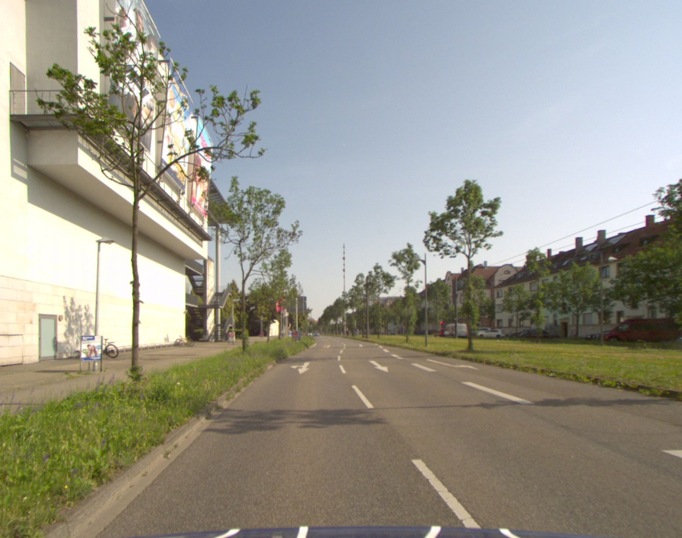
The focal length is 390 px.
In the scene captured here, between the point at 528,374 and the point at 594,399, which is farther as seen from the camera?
the point at 528,374

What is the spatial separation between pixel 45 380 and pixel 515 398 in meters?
13.4

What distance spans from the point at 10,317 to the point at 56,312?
2.86 metres

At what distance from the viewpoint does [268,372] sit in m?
14.7

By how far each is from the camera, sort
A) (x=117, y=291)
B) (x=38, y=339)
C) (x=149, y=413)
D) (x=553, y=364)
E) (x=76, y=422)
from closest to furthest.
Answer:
(x=76, y=422) < (x=149, y=413) < (x=553, y=364) < (x=38, y=339) < (x=117, y=291)

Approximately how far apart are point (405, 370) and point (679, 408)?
840 cm

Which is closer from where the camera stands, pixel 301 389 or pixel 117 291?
pixel 301 389

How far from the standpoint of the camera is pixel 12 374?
1213 cm

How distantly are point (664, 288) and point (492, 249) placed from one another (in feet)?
91.8

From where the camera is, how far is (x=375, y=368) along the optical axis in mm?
16145

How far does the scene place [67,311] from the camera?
1806 cm

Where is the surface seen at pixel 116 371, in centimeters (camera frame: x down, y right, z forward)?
(378, -838, 1342)

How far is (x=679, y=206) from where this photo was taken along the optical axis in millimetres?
22554

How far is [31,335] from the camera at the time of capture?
15.4 metres

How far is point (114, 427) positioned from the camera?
468 centimetres

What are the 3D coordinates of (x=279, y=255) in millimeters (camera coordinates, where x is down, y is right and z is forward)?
(-678, -3598, 22364)

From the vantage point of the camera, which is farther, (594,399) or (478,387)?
(478,387)

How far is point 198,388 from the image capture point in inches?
330

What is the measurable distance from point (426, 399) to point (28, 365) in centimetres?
1644

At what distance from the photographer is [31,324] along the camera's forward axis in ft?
50.6

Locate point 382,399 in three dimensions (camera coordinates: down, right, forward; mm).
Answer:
(3062, 954, 8941)

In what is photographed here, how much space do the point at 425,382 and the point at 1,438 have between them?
33.3ft

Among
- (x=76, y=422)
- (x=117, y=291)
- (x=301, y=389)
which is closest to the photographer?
(x=76, y=422)
